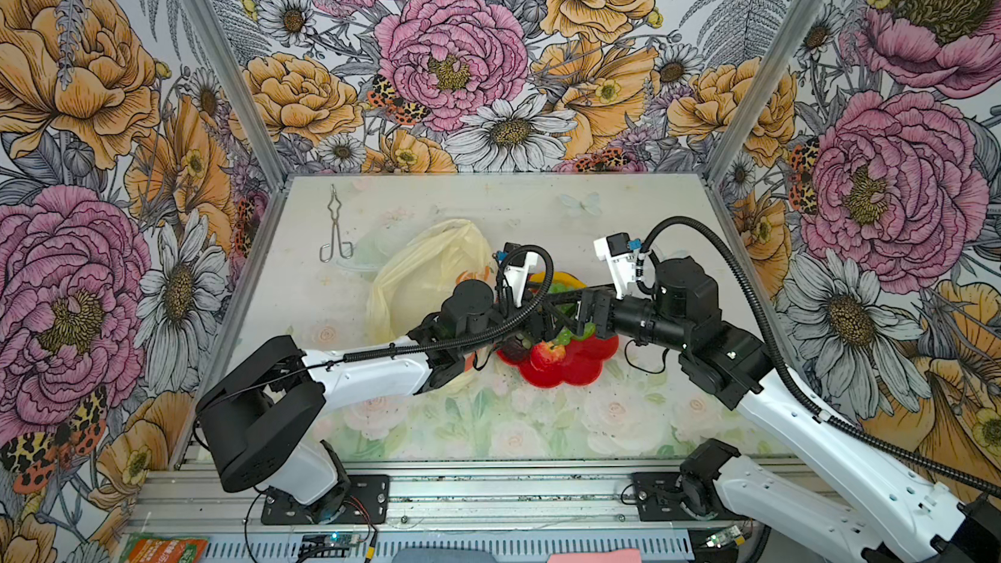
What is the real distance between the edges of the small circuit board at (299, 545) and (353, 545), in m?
0.099
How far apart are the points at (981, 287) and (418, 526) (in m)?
0.880
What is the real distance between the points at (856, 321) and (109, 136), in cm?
128.8
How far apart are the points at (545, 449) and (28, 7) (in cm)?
98.7
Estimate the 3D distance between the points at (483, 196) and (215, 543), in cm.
87.4
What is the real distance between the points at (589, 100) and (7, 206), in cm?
103.6
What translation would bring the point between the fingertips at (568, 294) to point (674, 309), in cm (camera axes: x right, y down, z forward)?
9.3, -1.3, -19.0
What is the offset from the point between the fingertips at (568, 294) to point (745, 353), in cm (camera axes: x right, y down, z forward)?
16.2, 3.2, -22.3
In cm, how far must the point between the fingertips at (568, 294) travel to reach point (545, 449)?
29.0
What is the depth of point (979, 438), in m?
0.618
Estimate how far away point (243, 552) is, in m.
0.711
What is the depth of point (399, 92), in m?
1.085
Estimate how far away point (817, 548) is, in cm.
52.2
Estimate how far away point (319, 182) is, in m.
1.249
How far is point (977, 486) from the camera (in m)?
0.406
